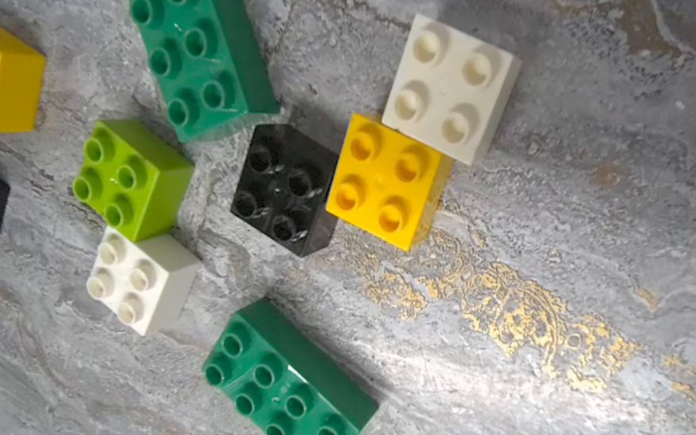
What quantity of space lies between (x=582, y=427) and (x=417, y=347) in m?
0.066

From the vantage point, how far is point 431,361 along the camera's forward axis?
7.70 inches

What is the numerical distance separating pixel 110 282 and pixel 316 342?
86 millimetres

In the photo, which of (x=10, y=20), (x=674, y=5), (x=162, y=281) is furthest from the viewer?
(x=10, y=20)

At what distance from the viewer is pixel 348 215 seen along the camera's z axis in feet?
0.598

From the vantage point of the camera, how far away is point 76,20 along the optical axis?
24.6 cm

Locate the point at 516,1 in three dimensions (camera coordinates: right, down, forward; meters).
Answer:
(0.053, -0.061, 0.167)

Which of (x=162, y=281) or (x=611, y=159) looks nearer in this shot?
(x=611, y=159)

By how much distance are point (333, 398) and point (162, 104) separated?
0.128 metres

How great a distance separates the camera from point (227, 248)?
0.230 meters

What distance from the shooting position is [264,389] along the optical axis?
20.8cm

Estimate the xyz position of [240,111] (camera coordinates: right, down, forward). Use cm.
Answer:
(-3.4, -3.2, 19.6)

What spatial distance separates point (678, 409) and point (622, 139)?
85mm

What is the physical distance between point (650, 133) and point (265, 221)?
0.130 metres

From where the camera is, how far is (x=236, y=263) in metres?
0.229

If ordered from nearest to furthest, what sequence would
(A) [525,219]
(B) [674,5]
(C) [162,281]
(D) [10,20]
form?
(B) [674,5] < (A) [525,219] < (C) [162,281] < (D) [10,20]

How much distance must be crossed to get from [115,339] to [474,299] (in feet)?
0.567

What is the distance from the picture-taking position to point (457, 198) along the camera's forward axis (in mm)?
184

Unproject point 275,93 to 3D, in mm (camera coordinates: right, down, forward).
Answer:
(-25, -41, 210)

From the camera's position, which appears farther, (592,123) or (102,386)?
(102,386)

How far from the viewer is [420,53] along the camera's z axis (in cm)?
16.2

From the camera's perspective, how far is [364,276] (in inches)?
8.03

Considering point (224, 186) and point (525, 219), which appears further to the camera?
point (224, 186)
